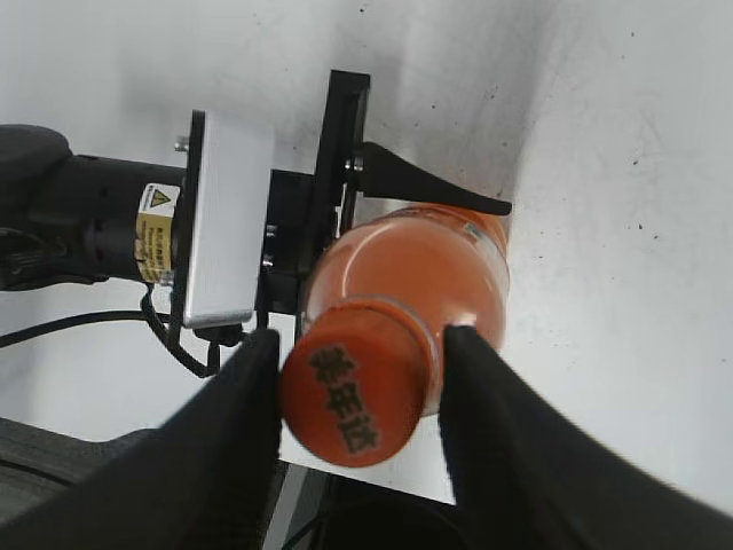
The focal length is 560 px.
As the crow flies, the orange cap at (x=355, y=375) to the label at (x=154, y=228) is 17.2 cm.
The estimated width of the label at (x=154, y=228) is 1.6 cm.
The estimated width of the orange cap at (x=355, y=375) is 2.8 cm.
The real-world length of the label at (x=154, y=228) comes to approximately 4.6 cm.
In the depth comparison of the orange cap at (x=355, y=375) and the label at (x=154, y=228), the closer one is the orange cap.
